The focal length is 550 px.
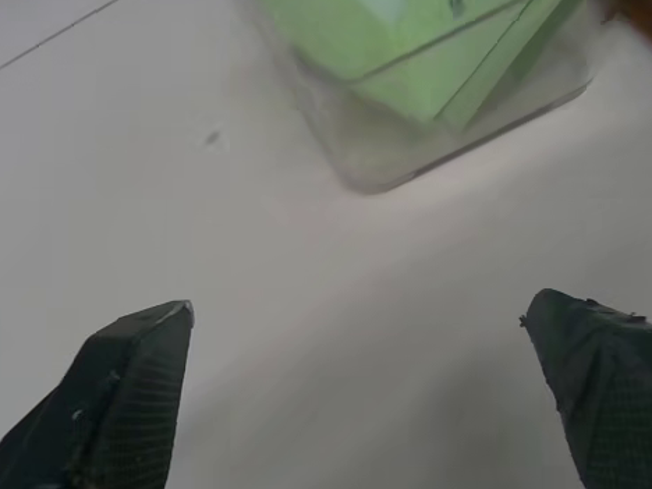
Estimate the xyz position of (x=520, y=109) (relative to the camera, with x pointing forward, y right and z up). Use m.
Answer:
(0.190, 0.067, 0.047)

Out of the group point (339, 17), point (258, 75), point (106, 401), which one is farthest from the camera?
point (258, 75)

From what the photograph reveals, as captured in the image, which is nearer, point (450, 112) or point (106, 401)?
point (106, 401)

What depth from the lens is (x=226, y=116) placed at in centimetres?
21.9

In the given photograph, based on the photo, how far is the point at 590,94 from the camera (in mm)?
190

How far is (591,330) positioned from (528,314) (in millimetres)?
24

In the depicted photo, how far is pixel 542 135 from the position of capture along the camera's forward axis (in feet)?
0.61

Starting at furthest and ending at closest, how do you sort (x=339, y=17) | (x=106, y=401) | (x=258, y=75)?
(x=258, y=75), (x=339, y=17), (x=106, y=401)

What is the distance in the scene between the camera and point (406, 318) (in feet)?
0.53

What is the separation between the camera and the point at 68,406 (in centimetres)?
6.4

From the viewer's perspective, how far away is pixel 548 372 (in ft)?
0.31

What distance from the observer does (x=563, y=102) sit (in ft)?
0.63

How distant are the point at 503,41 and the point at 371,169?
2.28 inches

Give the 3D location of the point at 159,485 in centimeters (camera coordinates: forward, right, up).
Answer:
(7.8, -2.5, -3.6)

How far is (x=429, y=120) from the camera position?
180 millimetres

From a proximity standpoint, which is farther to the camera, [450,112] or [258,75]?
[258,75]

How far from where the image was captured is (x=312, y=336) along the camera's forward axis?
163 mm

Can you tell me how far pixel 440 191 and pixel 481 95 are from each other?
0.03 meters

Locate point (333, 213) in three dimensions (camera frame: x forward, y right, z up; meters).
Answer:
(0.189, 0.002, 0.010)

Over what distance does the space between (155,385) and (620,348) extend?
65mm

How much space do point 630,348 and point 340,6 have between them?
13.5 cm

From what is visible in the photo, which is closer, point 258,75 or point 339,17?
point 339,17

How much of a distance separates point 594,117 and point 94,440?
0.602ft
